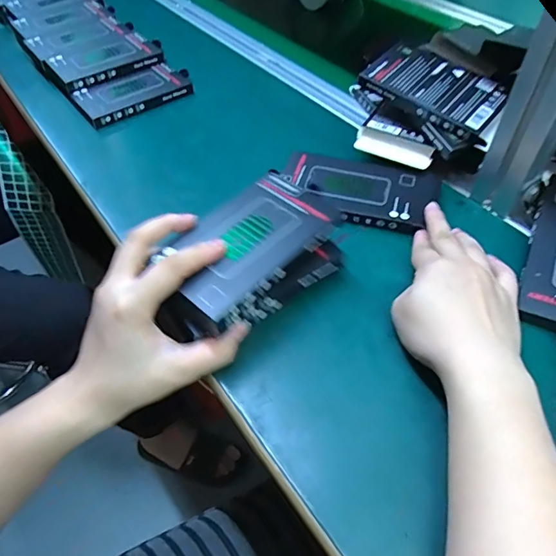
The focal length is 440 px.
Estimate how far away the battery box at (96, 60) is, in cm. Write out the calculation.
Edge pixels: (49, 79), (157, 40)
Physical span ≈ 15.3 cm
Apparent span = sqrt((157 - 49)^2 + (79 - 40)^2) = 115 px
Distance = focal length * physical span / apparent span = 440 * 15.3 / 115 = 58.5 cm
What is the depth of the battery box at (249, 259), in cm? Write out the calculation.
Edge pixels: (183, 297), (316, 195)
Physical span ≈ 12.4 cm
Apparent span = sqrt((316 - 183)^2 + (297 - 195)^2) = 168 px
Distance = focal length * physical span / apparent span = 440 * 12.4 / 168 = 32.5 cm
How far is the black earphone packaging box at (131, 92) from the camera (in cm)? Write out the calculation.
Edge pixels: (77, 109), (188, 73)
Physical span ≈ 14.7 cm
Apparent span = sqrt((188 - 77)^2 + (109 - 73)^2) = 117 px
Distance = focal length * physical span / apparent span = 440 * 14.7 / 117 = 55.3 cm
